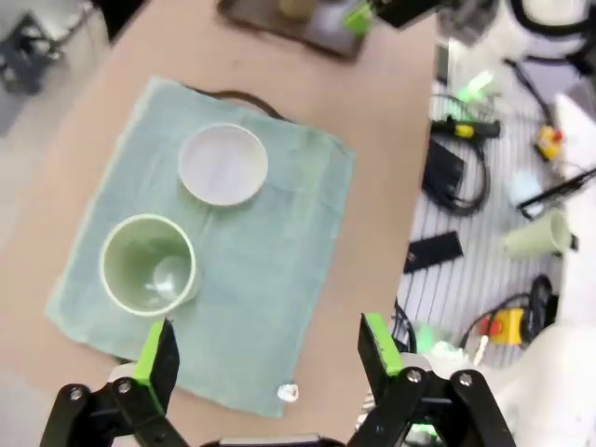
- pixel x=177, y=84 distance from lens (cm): 46.8
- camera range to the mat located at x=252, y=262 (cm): 45.1
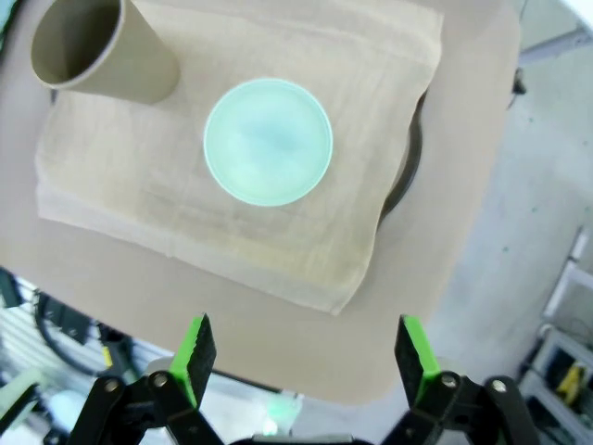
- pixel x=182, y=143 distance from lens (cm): 33.6
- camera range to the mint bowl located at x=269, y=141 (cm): 30.3
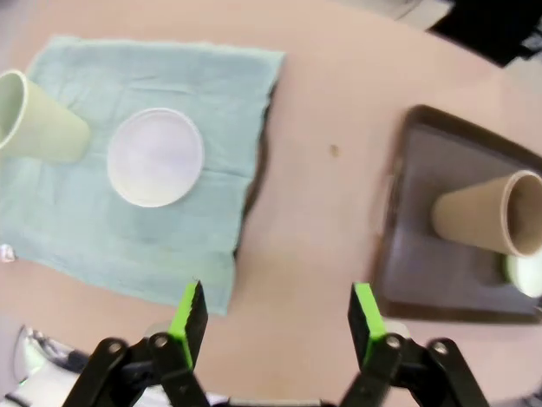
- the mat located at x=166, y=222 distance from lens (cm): 38.0
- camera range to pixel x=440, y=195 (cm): 40.0
